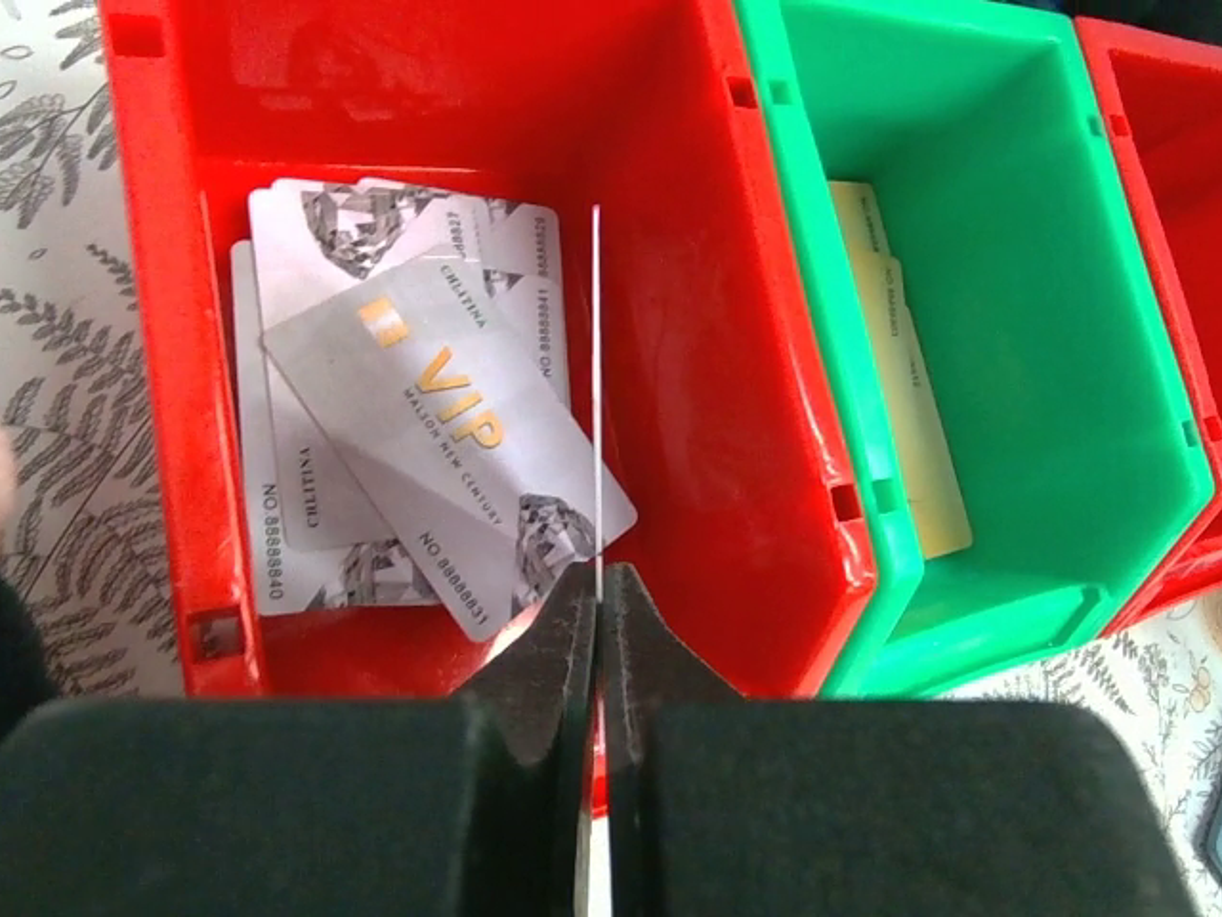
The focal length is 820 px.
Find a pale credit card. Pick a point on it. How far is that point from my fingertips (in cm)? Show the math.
Where the fingertips would meet: pixel (604, 571), depth ≈ 14.9 cm
Pale credit card: pixel (453, 430), depth ≈ 19.6 cm
Ahead = object depth − fingertip depth = 19.6 − 14.9 = 4.7 cm
Right of the fingertips ≈ -3.7 cm
Down from the fingertips ≈ -2.7 cm
Distance = √(ahead² + right² + down²) = √(4.7² + (-3.7)² + (-2.7)²) = 6.6 cm
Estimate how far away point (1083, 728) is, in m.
0.033
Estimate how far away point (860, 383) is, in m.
0.167
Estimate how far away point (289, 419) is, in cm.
18.1
